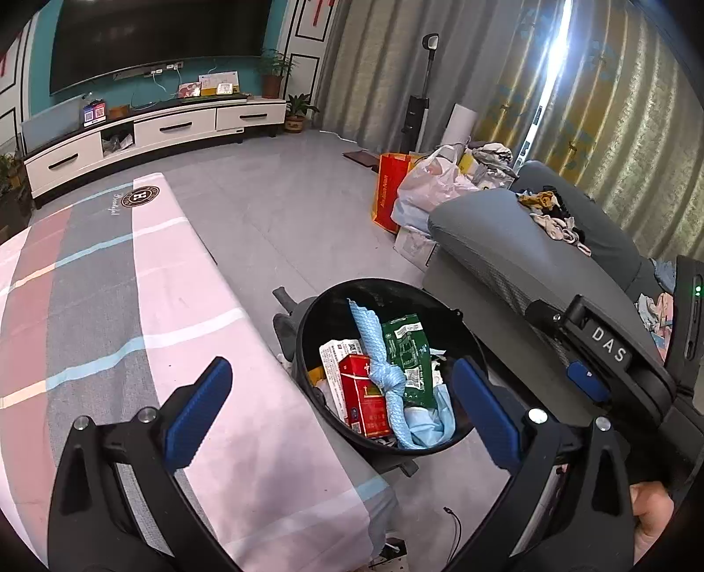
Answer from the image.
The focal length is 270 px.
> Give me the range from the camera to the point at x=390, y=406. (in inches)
9.7 inches
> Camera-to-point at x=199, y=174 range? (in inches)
52.1 inches
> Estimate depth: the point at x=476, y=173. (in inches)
41.7 inches
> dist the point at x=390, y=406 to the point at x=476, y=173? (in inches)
46.3 inches
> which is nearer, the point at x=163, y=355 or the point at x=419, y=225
The point at x=163, y=355
